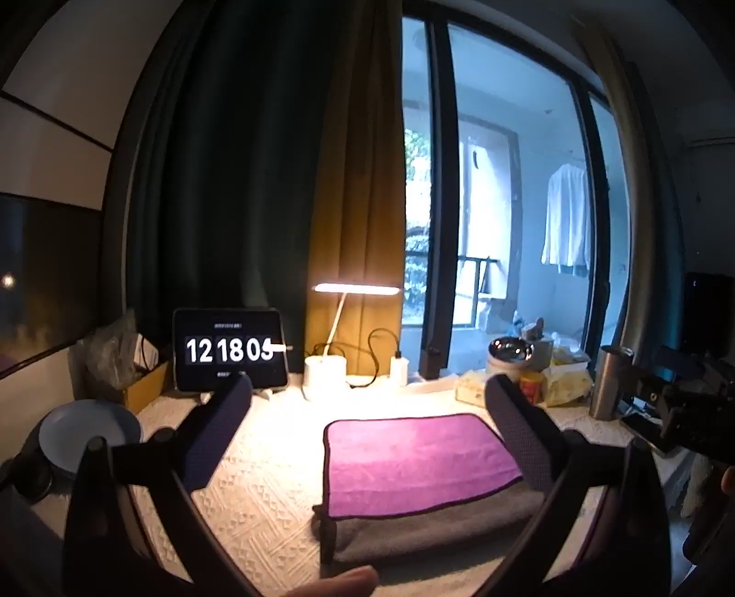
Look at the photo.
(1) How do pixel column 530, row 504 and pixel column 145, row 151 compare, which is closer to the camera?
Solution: Of pixel column 530, row 504 and pixel column 145, row 151, the lower depth value goes to pixel column 530, row 504.
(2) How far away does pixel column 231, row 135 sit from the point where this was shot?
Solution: The depth of pixel column 231, row 135 is 20.2 inches.
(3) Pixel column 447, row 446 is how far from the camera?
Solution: Relative to the camera, pixel column 447, row 446 sits at a depth of 15.7 inches.
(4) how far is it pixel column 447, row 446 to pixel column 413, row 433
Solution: The actual distance between pixel column 447, row 446 and pixel column 413, row 433 is close to 2.7 inches.
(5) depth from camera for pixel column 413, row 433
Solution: Relative to the camera, pixel column 413, row 433 sits at a depth of 17.6 inches.
